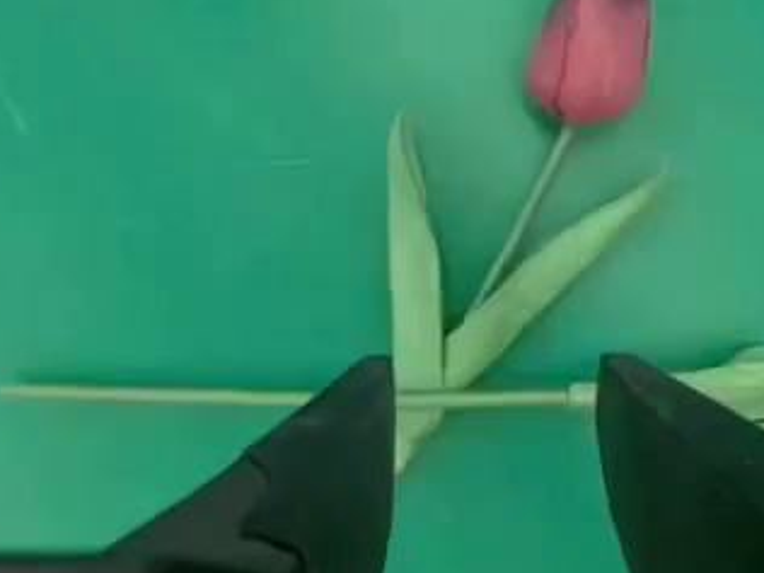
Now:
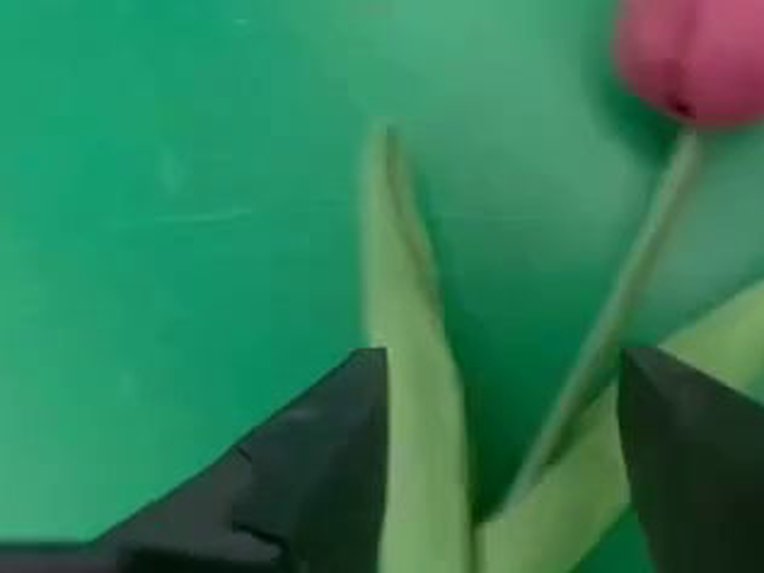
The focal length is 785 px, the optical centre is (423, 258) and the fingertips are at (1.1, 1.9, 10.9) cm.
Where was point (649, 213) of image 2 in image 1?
[544, 166]
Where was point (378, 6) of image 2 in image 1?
[396, 41]
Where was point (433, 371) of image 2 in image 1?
[425, 249]
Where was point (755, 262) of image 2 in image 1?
[600, 193]
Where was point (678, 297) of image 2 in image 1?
[559, 212]
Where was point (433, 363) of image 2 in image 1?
[425, 245]
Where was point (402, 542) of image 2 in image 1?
[404, 349]
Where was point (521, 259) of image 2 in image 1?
[472, 189]
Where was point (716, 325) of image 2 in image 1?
[576, 228]
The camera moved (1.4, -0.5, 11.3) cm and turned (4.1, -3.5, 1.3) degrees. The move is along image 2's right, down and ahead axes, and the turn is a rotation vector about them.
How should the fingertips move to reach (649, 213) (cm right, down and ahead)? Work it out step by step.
Match in image 1: (544, 166)
Lens distortion: small
Without the rotation = (544, 166) rotated by (-4.1, 3.5, -1.3) degrees = (591, 219)
Disparity in x = 591 − 649 = -58 px
Pixels from centre = 591 − 423 = 168 px
Depth = (focal length × move right − pixels from centre × move ahead) / disparity = (785 × 1.4 − 168 × 11.3) / (-58) = (1099 − 1898.4) / (-58) = -799.4 / (-58) = 13.8 cm
Right of the camera = (x − centre x) × depth / focal length = (649 − 423) × 13.8 / 785 = 4.0 cm
Down from the camera = (y − centre y) × depth / focal length = (213 − 258) × 13.8 / 785 = -0.8 cm
Offset = (right, down, depth) − fingertips = (4.0, -0.8, 13.8) − (1.1, 1.9, 10.9) = (2.9, -2.7, 2.9) cm
If I closed now, would that point be between the fingertips? no
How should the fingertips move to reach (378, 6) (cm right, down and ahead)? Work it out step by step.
Match in image 1: (396, 41)
Lens distortion: small
Without the rotation = (396, 41) rotated by (-4.1, 3.5, -1.3) degrees = (440, 101)
Disparity in y = 101 − 6 = 95 px
Pixels from centre = 101 − 258 = -157 px
Depth = (focal length × move down − pixels from centre × move ahead) / disparity = (785 × (-0.5) − (-157) × 11.3) / 95 = (-392.5 − (-1774.1)) / 95 = 1381.6 / 95 = 14.5 cm
Right of the camera = (x − centre x) × depth / focal length = (378 − 423) × 14.5 / 785 = -0.8 cm
Down from the camera = (y − centre y) × depth / focal length = (6 − 258) × 14.5 / 785 = -4.7 cm
Offset = (right, down, depth) − fingertips = (-0.8, -4.7, 14.5) − (1.1, 1.9, 10.9) = (-1.9, -6.6, 3.6) cm
If I closed now, would that point be between the fingertips? no
